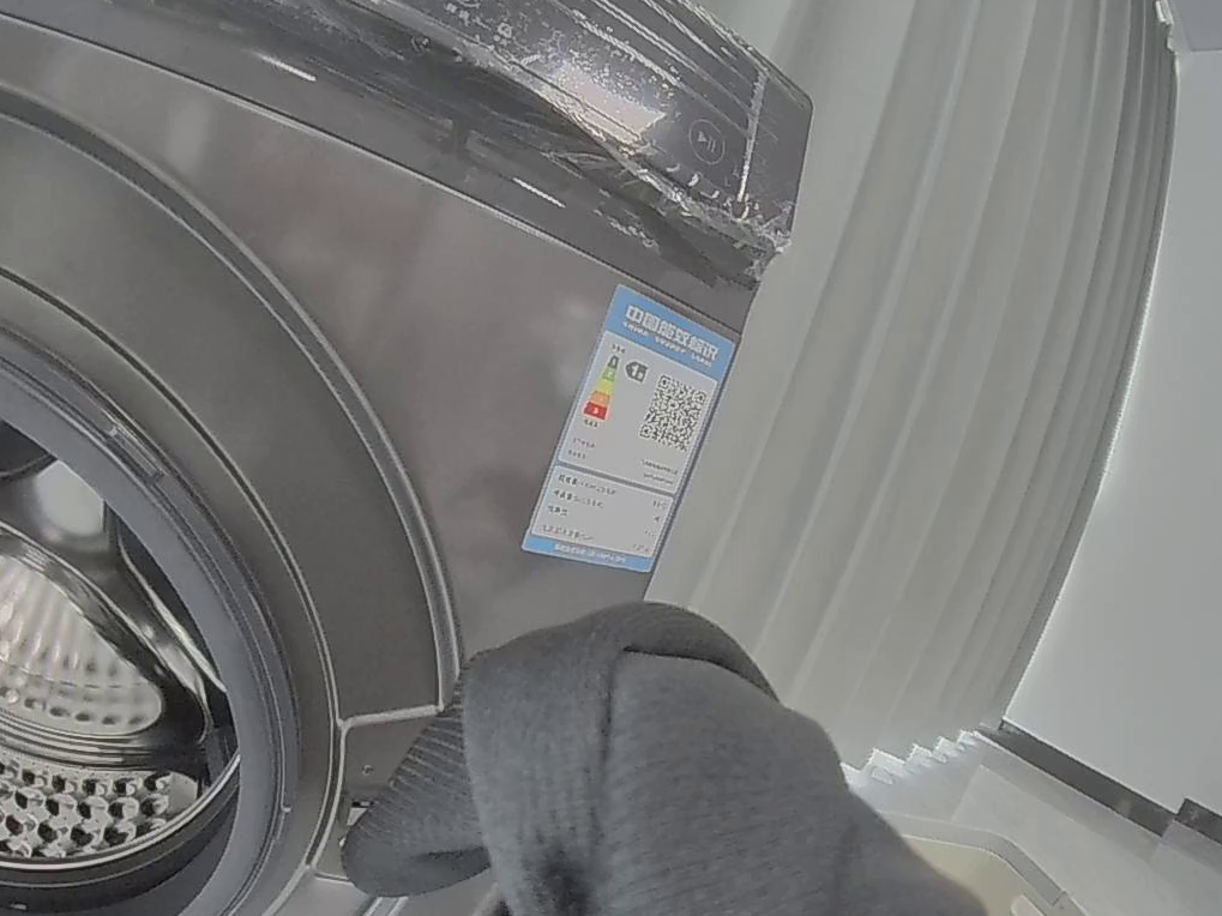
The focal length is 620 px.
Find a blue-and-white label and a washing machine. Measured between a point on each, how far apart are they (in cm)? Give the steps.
Blue-and-white label: pixel (654, 374), depth ≈ 25.1 cm
Washing machine: pixel (134, 266), depth ≈ 15.5 cm
Difference in the image plane ≈ 16.3 cm
Depth difference = 25.1 - 15.5 = 9.6 cm
Straight-line distance = √(difference in the image plane² + depth difference²) = √(16.3² + 9.6²) = 18.9 cm
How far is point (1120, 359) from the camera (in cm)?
176.6
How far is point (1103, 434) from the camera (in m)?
1.818
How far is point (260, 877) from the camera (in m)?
0.219
